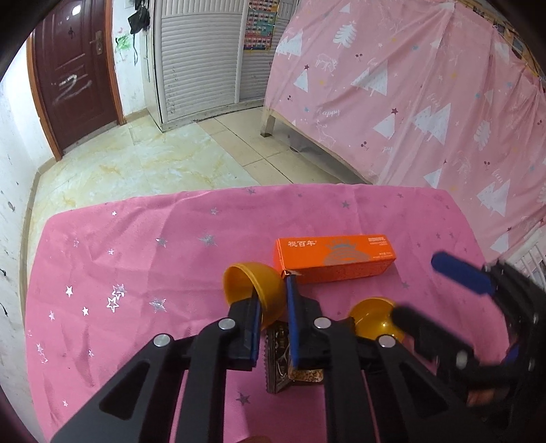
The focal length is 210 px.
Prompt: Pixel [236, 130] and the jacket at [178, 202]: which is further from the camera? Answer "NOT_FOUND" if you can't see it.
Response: NOT_FOUND

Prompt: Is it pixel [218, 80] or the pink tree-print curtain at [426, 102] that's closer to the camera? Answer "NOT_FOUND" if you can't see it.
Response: The pink tree-print curtain at [426, 102]

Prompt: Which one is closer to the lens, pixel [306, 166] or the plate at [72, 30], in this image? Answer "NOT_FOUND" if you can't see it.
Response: NOT_FOUND

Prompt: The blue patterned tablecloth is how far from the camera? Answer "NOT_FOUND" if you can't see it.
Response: NOT_FOUND

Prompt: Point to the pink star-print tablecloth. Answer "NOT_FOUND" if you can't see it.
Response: [136, 266]

